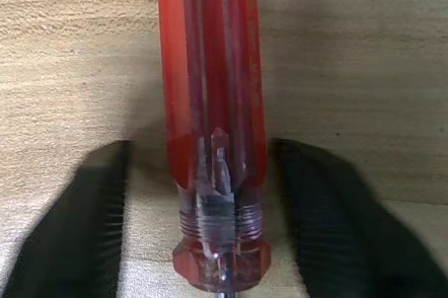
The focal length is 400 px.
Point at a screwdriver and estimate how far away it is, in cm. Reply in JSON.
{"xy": [212, 63], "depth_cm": 8.6}
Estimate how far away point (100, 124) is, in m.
0.105
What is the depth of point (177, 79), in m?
0.089
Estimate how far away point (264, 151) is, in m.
0.094
